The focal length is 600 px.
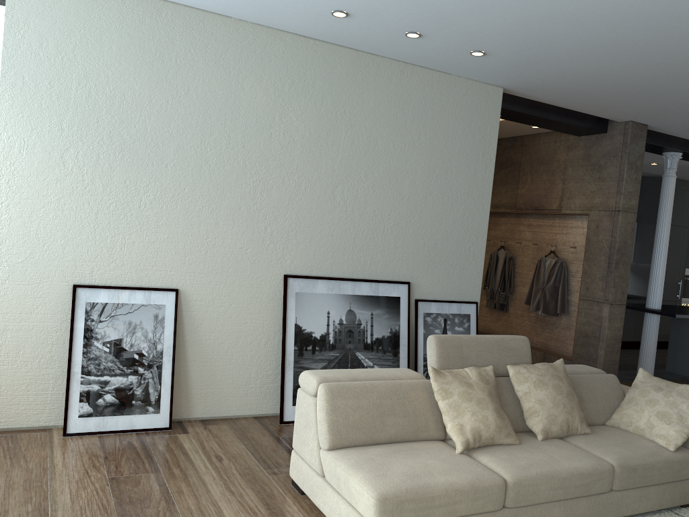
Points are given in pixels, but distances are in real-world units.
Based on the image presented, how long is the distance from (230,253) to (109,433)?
4.91 feet

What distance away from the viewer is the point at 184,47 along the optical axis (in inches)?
166

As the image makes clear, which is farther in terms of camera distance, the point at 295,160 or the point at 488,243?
the point at 488,243

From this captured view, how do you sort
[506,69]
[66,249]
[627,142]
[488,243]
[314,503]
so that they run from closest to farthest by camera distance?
1. [314,503]
2. [66,249]
3. [506,69]
4. [627,142]
5. [488,243]

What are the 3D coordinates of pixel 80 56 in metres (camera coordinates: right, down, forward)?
(-1.74, -1.33, 3.94)

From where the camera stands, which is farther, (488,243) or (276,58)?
(488,243)

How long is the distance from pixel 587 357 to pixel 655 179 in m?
5.14

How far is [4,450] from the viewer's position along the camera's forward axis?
362 cm

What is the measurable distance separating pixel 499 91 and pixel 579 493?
365 centimetres

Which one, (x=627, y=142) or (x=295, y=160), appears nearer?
(x=295, y=160)

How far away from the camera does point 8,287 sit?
12.7 feet

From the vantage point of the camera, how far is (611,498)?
3.36 meters

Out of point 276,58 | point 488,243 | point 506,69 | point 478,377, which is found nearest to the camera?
point 478,377

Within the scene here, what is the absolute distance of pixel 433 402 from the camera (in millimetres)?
3476

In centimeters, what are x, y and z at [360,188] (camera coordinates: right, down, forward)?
(14, -58, 496)

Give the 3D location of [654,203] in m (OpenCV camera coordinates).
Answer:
(5.35, -0.95, 10.30)

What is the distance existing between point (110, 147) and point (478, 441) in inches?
119

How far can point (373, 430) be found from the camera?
10.6ft

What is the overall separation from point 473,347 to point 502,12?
2122mm

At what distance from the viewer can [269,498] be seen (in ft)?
10.9

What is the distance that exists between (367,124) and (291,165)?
76cm

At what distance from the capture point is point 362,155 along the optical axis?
4945 millimetres

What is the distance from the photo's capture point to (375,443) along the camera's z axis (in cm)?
323
